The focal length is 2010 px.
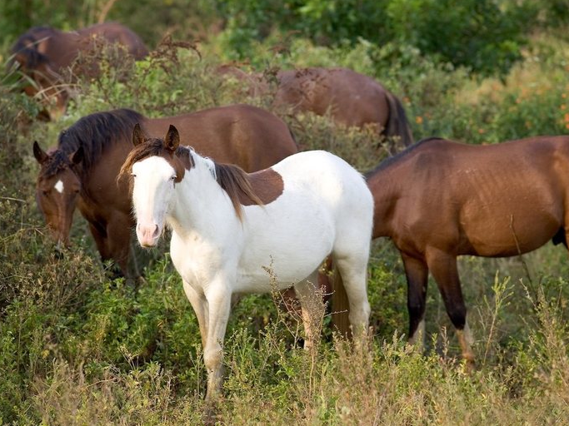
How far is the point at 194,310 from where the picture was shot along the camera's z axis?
12.0 meters

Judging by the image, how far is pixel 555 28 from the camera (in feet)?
96.9

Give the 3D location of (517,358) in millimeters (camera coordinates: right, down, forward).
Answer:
(1355, 844, 11658)

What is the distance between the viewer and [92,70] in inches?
680

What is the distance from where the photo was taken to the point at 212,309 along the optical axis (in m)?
11.0

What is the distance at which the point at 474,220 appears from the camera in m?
13.7

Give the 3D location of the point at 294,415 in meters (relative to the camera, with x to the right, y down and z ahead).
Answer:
(0.05, 1.02, 10.13)

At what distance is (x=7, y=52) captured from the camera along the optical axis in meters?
24.7

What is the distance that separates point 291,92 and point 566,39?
1107cm

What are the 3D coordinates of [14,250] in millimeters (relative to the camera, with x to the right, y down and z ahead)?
(-1716, 241, 12756)

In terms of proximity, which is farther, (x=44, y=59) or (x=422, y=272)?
(x=44, y=59)

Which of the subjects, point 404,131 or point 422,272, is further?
point 404,131

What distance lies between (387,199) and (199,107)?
3291 mm

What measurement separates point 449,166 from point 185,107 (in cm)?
321

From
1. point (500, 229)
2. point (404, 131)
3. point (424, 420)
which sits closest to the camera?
point (424, 420)

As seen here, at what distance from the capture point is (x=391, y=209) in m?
13.8

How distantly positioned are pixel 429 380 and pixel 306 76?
352 inches

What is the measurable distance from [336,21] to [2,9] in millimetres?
11568

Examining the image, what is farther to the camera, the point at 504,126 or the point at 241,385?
the point at 504,126

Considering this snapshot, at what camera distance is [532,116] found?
76.1 feet

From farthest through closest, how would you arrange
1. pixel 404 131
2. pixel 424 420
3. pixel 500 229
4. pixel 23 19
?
pixel 23 19 > pixel 404 131 > pixel 500 229 > pixel 424 420

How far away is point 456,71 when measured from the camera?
80.2 feet

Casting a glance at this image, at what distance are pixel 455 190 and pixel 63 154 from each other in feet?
8.88
